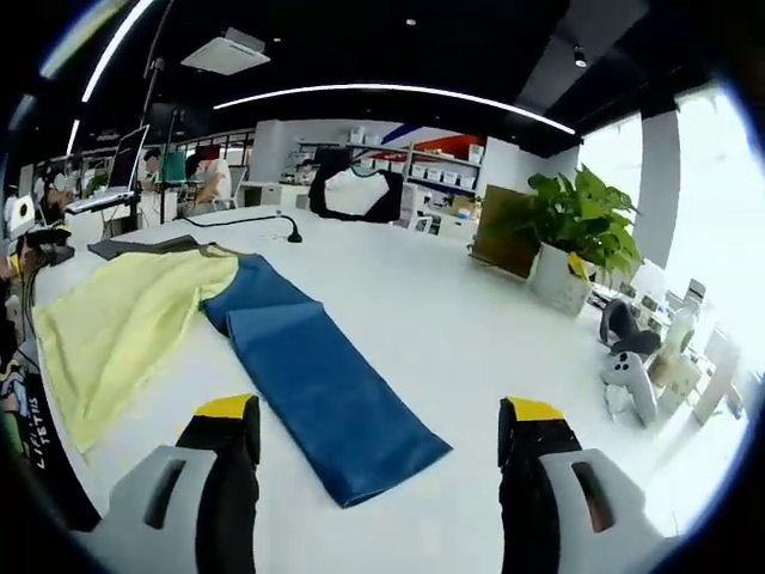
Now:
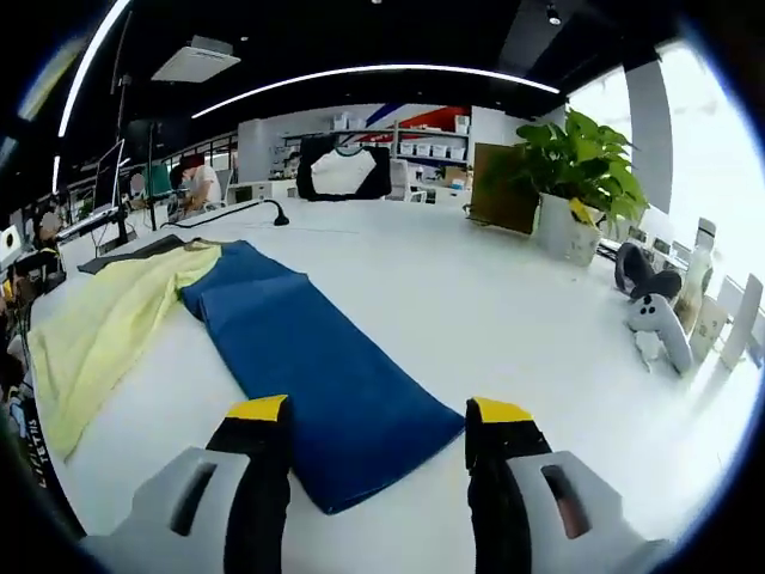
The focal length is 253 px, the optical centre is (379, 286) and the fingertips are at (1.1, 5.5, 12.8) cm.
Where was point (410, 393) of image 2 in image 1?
[406, 422]
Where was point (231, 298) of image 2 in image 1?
[255, 321]
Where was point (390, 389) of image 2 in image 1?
[391, 417]
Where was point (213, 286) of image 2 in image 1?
[236, 304]
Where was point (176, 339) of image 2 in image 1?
[201, 351]
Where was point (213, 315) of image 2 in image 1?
[239, 334]
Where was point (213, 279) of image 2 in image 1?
[233, 294]
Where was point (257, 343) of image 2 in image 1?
[280, 367]
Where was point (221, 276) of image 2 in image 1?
[241, 292]
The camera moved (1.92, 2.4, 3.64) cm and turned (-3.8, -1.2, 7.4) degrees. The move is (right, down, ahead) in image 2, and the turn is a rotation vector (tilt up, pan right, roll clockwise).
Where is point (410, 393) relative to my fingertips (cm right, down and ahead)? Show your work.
In image 1: (406, 422)
Lens distortion: too large to triangulate
Depth by eye ~ 14.2 cm
Right of the camera ~ 1.8 cm
Down from the camera ~ 6.5 cm
Offset = (right, down, depth) - fingertips = (1.8, 6.5, 14.2) - (1.1, 5.5, 12.8) = (0.7, 1.0, 1.4) cm
Between the fingers? maybe
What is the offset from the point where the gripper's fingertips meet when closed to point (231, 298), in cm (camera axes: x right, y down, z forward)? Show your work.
In image 1: (255, 321)
Lens distortion: too large to triangulate
Depth by eye ~ 21.1 cm
Right of the camera ~ -14.1 cm
Down from the camera ~ 1.1 cm
Offset = (right, down, depth) - fingertips = (-14.1, 1.1, 21.1) - (1.1, 5.5, 12.8) = (-15.2, -4.4, 8.3) cm
Between the fingers? no
